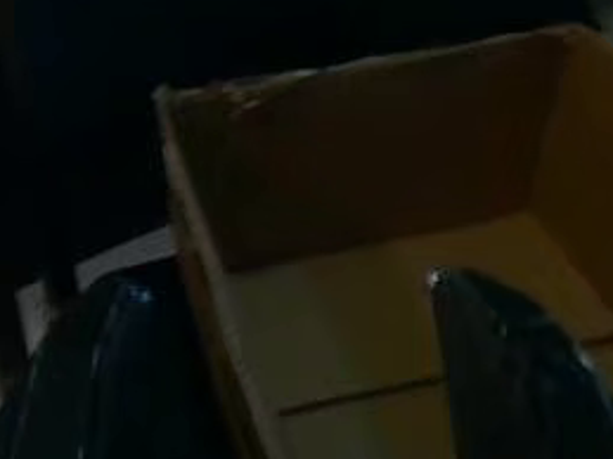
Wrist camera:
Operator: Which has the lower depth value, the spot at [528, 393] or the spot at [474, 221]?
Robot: the spot at [528, 393]
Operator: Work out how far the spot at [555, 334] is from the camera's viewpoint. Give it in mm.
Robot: 93 millimetres
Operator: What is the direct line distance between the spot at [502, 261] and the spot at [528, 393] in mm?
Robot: 677 millimetres
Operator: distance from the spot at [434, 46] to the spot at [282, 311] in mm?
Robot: 215 millimetres
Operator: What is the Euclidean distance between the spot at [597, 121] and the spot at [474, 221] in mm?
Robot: 133 millimetres
